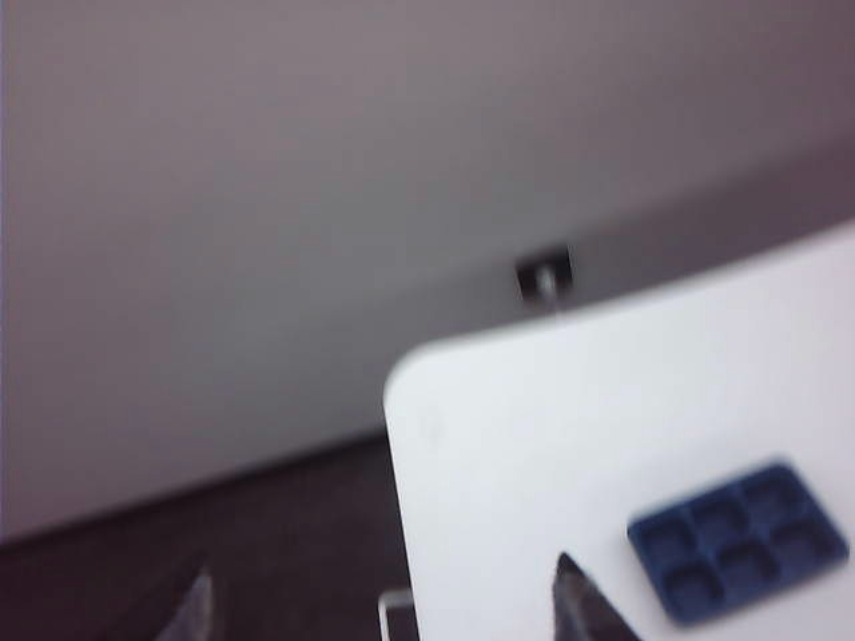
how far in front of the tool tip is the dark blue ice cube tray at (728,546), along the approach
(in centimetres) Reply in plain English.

Only counting the approach direction, the dark blue ice cube tray is forward of the fingertip plane by 19.4 centimeters.

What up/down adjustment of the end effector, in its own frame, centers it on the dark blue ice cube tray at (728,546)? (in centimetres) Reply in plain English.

The up/down offset of the dark blue ice cube tray at (728,546) from the tool axis, in the gripper's frame, is 21.8 centimeters down.

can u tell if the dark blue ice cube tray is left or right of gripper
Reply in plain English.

Aligning the TCP with the dark blue ice cube tray requires a shift to the right.

